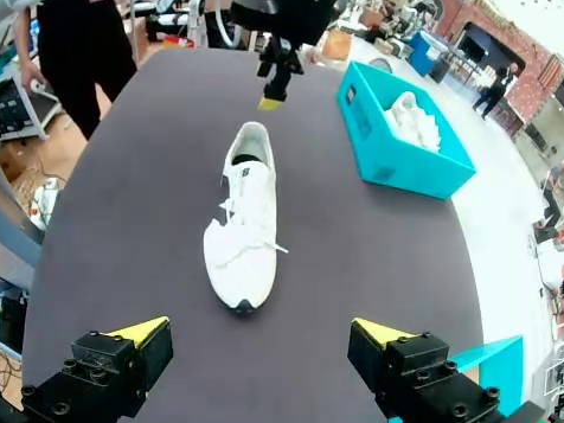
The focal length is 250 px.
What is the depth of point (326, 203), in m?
0.476
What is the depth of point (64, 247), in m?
0.346
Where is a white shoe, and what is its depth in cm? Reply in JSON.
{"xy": [239, 245], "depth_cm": 33.0}
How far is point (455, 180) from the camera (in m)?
0.481
